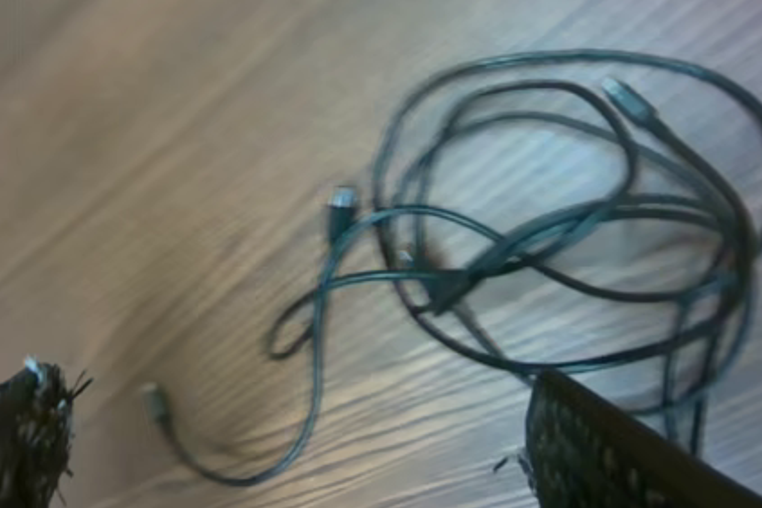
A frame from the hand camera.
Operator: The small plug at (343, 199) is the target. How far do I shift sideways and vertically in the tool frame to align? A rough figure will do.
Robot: Go 2 centimetres to the right and 9 centimetres down.
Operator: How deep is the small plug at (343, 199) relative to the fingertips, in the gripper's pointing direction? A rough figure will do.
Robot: It's 26 centimetres.
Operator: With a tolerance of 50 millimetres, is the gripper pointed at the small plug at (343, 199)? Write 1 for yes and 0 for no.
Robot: 0
